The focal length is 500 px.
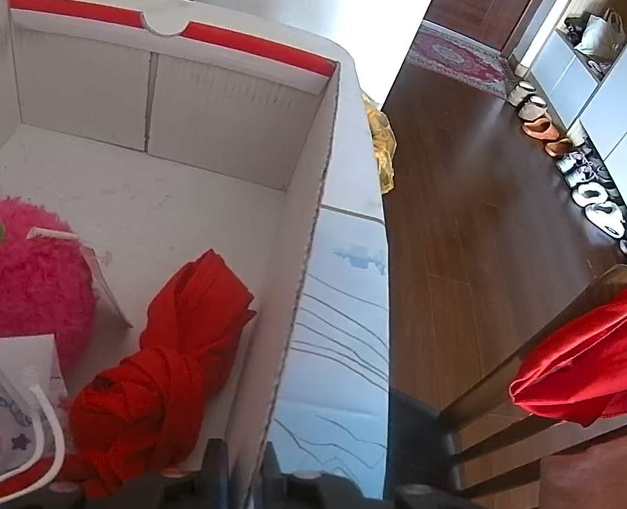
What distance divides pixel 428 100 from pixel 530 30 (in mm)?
1113

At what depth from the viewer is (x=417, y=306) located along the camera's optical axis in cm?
132.9

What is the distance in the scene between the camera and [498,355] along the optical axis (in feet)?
4.31

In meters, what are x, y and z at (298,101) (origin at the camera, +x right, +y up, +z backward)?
(-0.007, 0.091, -0.291)

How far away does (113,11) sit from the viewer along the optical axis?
255 millimetres

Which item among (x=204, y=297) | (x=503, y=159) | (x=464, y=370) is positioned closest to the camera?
(x=204, y=297)

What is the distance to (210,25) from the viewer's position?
0.862 ft

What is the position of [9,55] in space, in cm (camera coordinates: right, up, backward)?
(-18.8, 13.8, -26.8)

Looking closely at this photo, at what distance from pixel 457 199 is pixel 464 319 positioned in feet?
1.68

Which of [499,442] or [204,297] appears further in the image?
[499,442]

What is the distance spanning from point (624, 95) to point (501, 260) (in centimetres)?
111.1

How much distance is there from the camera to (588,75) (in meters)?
2.12

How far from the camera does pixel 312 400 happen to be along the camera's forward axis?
0.25 m

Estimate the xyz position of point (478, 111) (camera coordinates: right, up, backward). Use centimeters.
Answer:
(77.0, 67.5, -220.5)

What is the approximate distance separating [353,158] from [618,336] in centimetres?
30.1

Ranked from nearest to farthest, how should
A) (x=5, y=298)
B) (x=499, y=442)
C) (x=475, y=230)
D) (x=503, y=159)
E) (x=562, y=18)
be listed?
(x=5, y=298), (x=499, y=442), (x=475, y=230), (x=503, y=159), (x=562, y=18)

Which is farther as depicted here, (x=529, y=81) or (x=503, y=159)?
(x=529, y=81)

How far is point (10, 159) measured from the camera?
29.6cm

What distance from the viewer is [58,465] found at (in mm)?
162

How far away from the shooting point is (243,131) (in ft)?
1.03

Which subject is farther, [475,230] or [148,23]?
[475,230]

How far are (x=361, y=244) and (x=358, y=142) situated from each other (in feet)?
0.35

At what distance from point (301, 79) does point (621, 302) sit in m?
0.36
